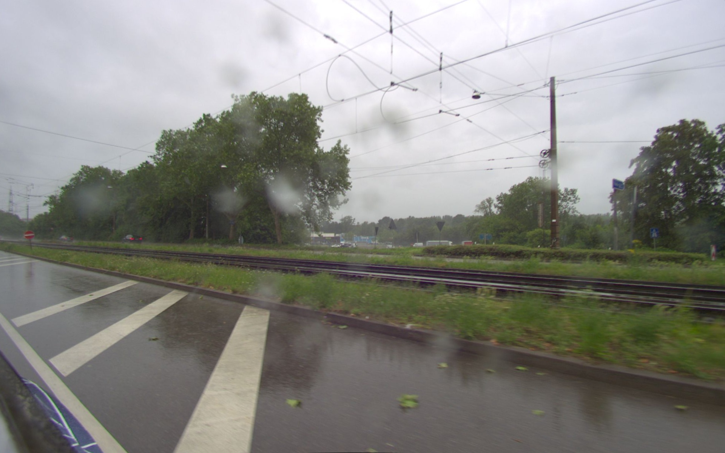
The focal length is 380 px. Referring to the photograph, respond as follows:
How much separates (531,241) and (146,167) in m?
68.8

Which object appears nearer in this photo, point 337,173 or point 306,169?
point 306,169

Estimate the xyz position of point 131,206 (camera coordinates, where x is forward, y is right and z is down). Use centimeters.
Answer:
(7163, -4285, -344)

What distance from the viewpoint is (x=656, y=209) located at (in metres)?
32.1

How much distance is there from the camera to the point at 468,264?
47.0 feet

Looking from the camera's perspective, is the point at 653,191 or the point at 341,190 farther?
the point at 341,190

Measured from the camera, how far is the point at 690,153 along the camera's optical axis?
30.2 meters

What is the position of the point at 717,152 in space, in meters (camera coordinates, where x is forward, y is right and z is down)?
(29.29, 28.01, -5.52)

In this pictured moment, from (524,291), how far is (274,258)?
15.1 metres

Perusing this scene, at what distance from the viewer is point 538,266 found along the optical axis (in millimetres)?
12438

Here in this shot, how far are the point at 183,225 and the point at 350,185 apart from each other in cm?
3366

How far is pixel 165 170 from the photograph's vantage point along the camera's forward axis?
51238 millimetres

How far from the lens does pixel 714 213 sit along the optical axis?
3019cm

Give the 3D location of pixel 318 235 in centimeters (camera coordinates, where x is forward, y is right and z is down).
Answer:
(5157, -518, 135)

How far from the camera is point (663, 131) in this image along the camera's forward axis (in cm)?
3243

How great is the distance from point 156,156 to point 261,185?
28.9m

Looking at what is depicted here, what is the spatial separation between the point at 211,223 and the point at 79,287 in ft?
197

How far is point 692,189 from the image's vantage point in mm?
30956

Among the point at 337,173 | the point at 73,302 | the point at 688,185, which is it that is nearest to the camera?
the point at 73,302

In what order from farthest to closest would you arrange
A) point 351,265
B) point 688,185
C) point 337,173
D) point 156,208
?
1. point 156,208
2. point 337,173
3. point 688,185
4. point 351,265

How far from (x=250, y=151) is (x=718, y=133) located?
1795 inches

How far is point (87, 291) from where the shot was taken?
9833 mm

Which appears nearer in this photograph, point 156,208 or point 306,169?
point 306,169
